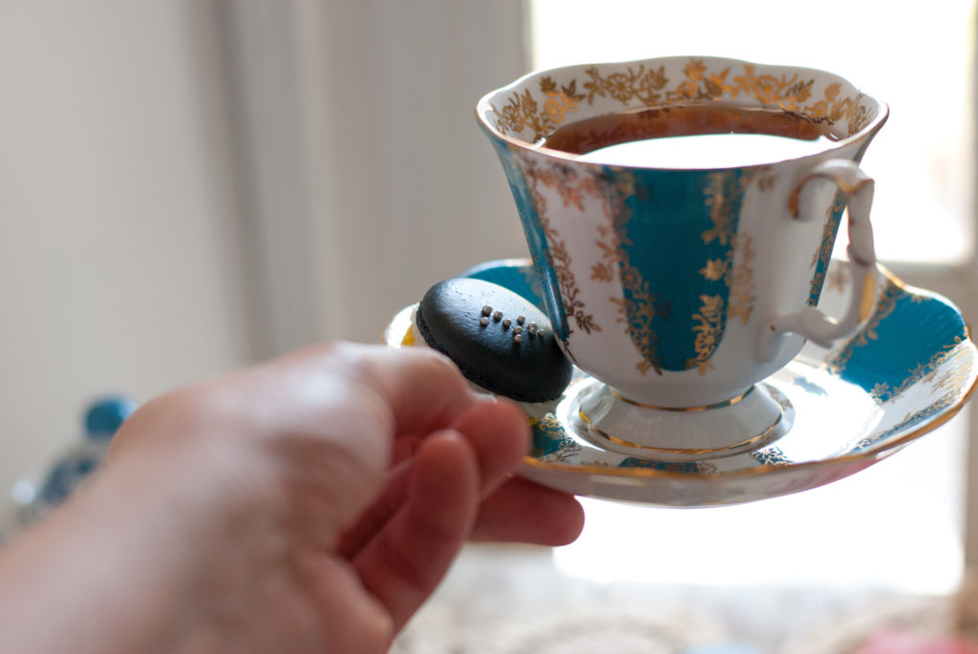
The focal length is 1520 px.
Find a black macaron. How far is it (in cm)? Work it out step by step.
Pixel: (494, 338)
Opposite edges: (425, 293), (564, 387)
Apparent size = √((564 - 425)² + (387 - 293)²) = 168 px
True size ≈ 3.6 cm
Distance from the camera = focal length × true size / apparent size = 1520 × 3.6 / 168 = 32.6 cm
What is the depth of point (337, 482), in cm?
28.4
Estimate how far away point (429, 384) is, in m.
0.30
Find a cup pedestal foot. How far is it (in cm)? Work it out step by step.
Pixel: (681, 424)
Opposite edges: (575, 424), (790, 424)
Apparent size = 790 - 575 = 215 px
True size ≈ 4.7 cm
Distance from the camera = focal length × true size / apparent size = 1520 × 4.7 / 215 = 33.2 cm
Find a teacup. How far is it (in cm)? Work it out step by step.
Pixel: (688, 236)
Opposite edges: (667, 59), (708, 455)
Apparent size = √((708 - 667)² + (455 - 59)²) = 398 px
True size ≈ 8.4 cm
Distance from the camera = focal length × true size / apparent size = 1520 × 8.4 / 398 = 32.1 cm
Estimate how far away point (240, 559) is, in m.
0.27
